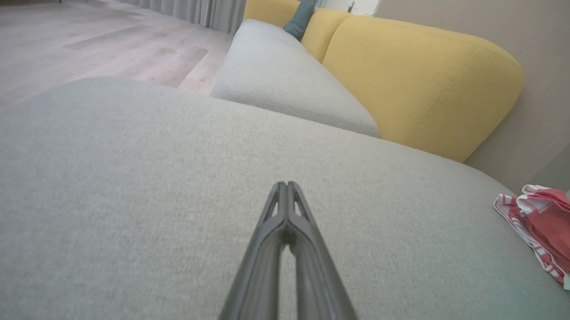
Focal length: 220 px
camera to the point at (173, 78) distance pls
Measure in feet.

4.4

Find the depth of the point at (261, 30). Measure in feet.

5.6

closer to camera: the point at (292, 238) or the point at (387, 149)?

point at (292, 238)

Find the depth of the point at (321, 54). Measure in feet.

5.3

